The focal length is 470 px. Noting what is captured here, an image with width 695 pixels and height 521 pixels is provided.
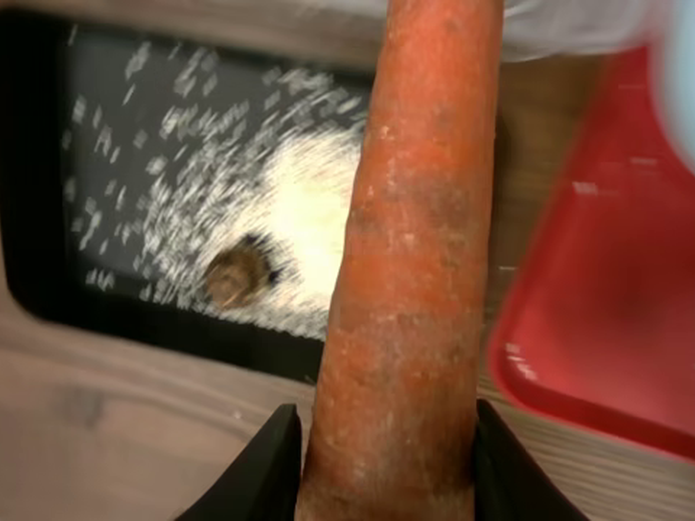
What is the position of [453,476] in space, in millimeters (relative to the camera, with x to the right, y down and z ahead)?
(18, 36, 77)

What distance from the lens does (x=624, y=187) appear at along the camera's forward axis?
0.842 ft

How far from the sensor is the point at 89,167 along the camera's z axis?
316 mm

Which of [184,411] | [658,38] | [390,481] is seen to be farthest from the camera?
[184,411]

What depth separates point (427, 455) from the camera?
0.076m

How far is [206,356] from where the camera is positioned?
303mm

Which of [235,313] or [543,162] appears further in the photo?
[235,313]

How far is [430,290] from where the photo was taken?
0.084 meters

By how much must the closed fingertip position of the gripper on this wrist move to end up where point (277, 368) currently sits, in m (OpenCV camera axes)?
(-0.051, 0.034, 0.205)

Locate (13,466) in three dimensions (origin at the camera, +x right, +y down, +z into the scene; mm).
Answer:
(-290, 180, 431)

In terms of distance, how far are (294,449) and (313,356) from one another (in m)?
0.233

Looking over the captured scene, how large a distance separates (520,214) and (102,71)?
0.266 metres

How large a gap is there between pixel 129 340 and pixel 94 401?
4.65 inches

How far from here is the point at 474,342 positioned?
0.086 meters

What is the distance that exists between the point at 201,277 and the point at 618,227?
267 millimetres

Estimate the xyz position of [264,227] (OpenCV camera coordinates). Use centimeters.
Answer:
(-5.2, -2.1, 30.5)

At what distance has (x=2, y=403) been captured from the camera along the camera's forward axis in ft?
1.335

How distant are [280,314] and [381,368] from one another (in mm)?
251

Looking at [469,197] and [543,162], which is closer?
[469,197]

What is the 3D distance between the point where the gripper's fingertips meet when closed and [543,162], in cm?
21.9

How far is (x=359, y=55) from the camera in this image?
0.262m

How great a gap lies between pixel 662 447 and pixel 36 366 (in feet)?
1.528

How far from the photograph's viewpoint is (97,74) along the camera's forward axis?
29.4 cm

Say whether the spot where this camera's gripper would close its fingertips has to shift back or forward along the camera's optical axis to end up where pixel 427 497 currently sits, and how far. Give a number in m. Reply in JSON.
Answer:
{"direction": "back", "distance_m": 0.020}

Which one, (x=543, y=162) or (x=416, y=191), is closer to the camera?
(x=416, y=191)

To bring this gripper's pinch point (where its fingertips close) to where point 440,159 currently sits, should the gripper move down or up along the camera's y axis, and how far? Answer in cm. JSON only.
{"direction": "up", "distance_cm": 5.4}

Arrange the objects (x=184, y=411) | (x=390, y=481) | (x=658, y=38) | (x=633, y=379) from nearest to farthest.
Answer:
1. (x=390, y=481)
2. (x=658, y=38)
3. (x=633, y=379)
4. (x=184, y=411)
